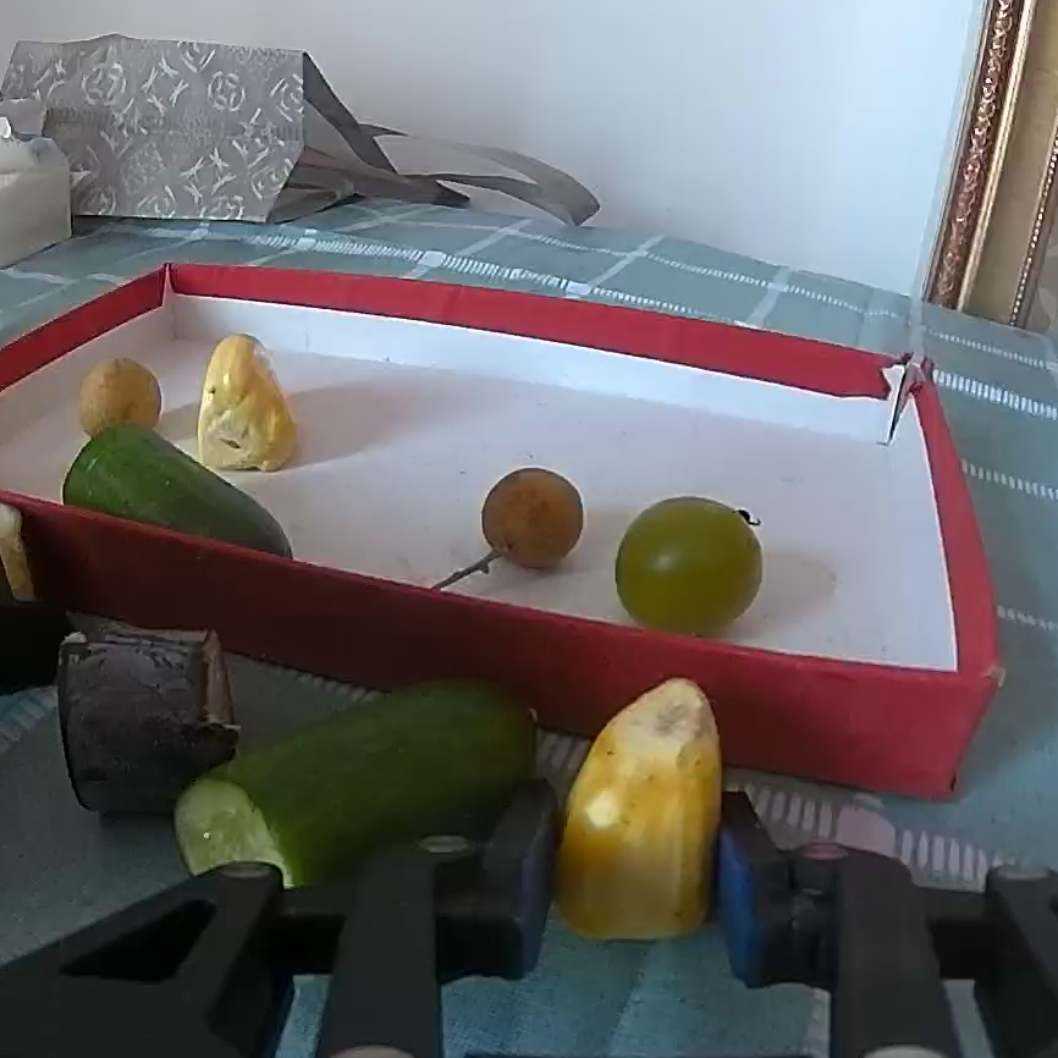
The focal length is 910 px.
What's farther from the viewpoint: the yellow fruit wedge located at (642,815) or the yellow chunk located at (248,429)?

the yellow chunk

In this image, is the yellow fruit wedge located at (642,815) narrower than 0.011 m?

no

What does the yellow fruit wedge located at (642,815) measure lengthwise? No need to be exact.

0.04 m

